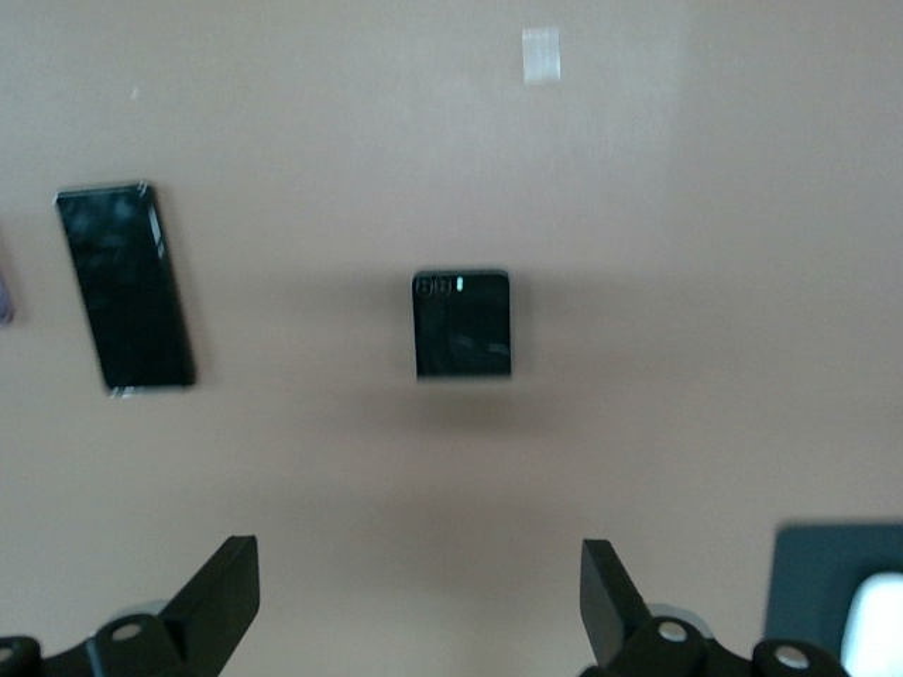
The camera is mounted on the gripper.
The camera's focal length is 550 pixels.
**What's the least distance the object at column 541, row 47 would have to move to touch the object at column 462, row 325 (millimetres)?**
124 millimeters

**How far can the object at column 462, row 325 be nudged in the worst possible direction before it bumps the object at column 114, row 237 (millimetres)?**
179 millimeters

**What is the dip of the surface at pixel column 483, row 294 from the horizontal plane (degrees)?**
3°

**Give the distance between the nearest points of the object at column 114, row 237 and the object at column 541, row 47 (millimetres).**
272 millimeters

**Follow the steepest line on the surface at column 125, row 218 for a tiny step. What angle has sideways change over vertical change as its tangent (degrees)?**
89°

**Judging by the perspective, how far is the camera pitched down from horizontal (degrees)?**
74°

